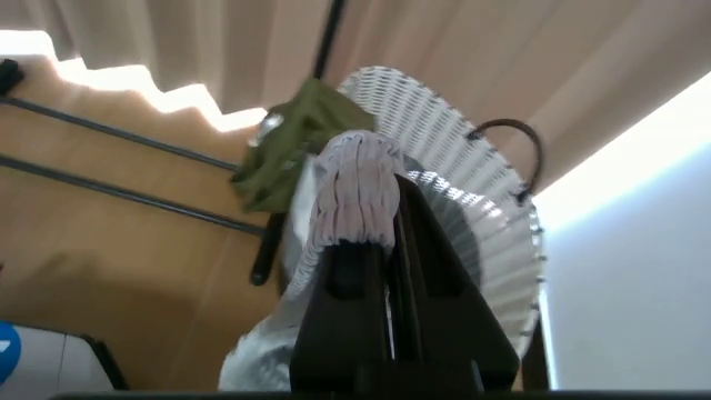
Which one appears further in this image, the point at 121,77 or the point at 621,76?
the point at 121,77

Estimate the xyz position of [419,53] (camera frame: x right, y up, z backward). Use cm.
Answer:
(15.1, 34.0, -83.3)

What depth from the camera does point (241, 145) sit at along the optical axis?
94.1cm

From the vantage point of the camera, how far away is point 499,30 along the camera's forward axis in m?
0.74

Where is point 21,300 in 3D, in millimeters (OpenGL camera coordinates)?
(-602, -181, -643)

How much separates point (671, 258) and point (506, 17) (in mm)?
560

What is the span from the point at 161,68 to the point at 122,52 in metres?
0.11

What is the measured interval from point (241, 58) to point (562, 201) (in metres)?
0.91

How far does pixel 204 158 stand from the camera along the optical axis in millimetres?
887

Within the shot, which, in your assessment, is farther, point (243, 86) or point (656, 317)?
point (243, 86)

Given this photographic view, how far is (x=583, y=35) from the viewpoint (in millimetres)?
687

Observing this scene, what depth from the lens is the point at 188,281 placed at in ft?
2.45

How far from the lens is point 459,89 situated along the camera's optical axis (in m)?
0.87

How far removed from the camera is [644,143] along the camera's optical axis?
0.76m

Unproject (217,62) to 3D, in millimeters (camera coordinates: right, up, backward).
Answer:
(-351, 353, -918)

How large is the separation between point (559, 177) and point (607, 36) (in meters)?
0.38

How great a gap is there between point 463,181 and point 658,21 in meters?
0.44

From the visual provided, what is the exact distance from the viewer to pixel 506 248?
0.56 meters

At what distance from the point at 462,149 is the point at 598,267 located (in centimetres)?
48.1

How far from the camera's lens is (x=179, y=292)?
2.402 feet
